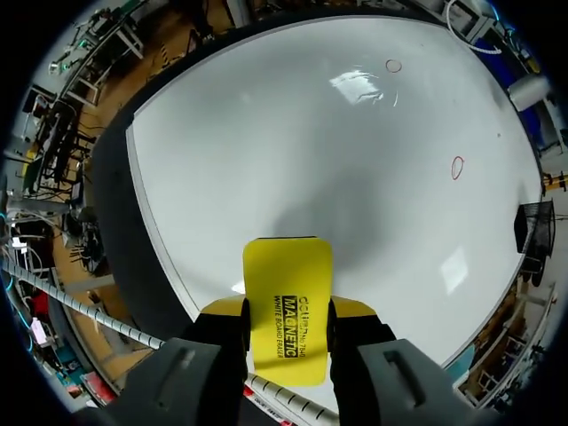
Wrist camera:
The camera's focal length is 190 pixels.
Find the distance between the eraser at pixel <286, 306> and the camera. 91 millimeters.
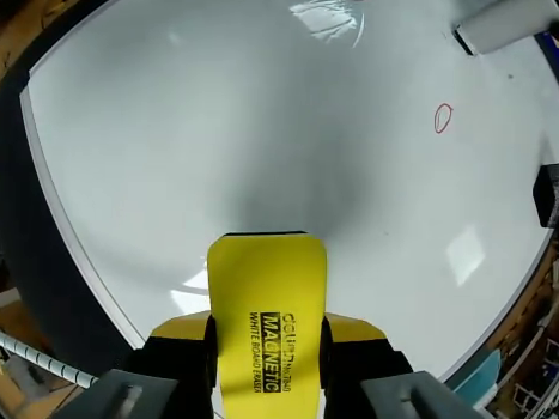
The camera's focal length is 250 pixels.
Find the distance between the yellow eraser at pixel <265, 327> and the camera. 95 millimeters.
